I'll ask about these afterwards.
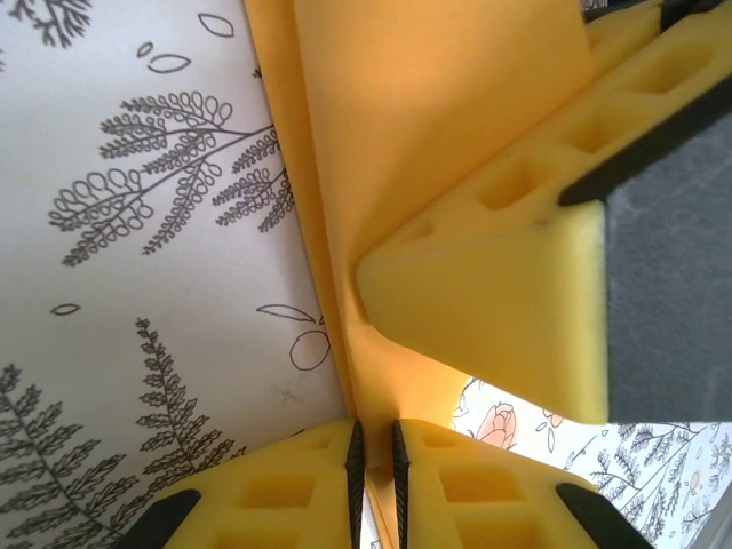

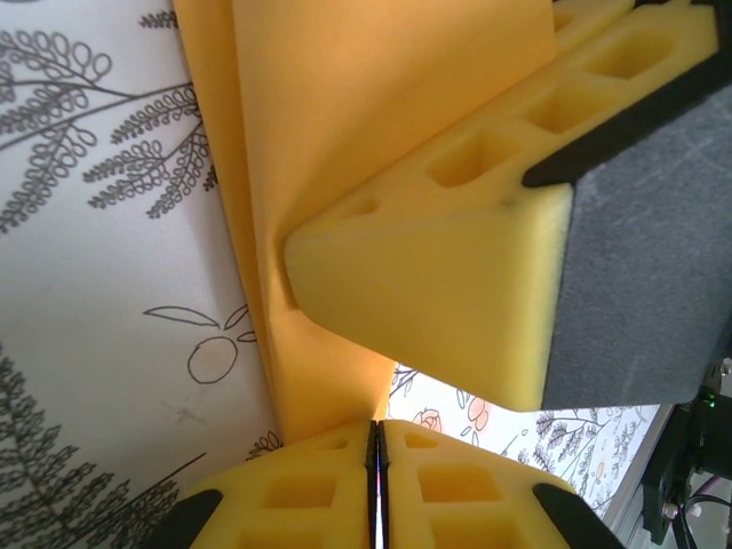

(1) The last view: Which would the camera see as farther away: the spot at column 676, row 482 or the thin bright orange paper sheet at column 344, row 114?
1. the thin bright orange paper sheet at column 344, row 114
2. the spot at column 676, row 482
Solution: 2. the spot at column 676, row 482
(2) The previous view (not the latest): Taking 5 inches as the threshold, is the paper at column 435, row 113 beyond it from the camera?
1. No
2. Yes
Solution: 1. No
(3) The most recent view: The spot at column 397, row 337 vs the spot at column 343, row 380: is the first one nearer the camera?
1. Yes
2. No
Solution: 1. Yes
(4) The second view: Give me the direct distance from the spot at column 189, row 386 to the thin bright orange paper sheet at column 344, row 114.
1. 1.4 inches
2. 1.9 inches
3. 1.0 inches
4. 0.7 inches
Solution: 2. 1.9 inches
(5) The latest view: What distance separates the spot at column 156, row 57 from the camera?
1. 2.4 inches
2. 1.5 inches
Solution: 1. 2.4 inches
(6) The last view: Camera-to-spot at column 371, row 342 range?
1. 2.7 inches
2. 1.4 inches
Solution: 1. 2.7 inches
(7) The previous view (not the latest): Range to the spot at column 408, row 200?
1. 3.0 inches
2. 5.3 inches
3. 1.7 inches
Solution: 1. 3.0 inches
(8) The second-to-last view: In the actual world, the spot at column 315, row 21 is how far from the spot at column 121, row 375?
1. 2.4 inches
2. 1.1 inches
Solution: 1. 2.4 inches
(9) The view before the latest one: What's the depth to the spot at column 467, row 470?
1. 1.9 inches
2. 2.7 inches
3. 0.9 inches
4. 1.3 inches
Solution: 2. 2.7 inches
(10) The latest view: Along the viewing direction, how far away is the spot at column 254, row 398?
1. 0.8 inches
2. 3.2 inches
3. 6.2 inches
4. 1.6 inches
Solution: 2. 3.2 inches
